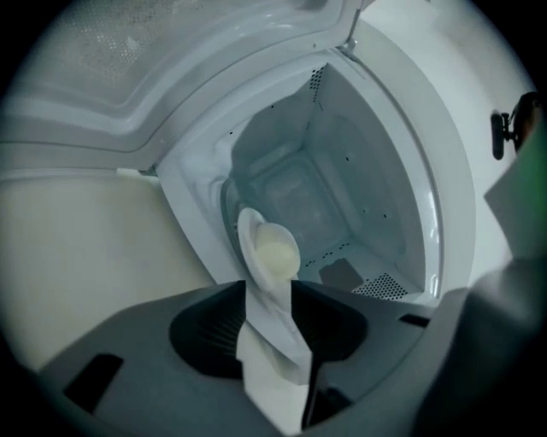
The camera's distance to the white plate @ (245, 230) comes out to 14 cm.
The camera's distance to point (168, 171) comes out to 10 cm.
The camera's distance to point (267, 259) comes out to 14 cm.
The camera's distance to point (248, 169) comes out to 28 cm.
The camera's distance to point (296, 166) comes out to 32 cm.
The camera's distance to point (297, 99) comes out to 12 cm.
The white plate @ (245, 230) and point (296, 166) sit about 25 cm from each other.
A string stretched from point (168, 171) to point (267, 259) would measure 14 cm.
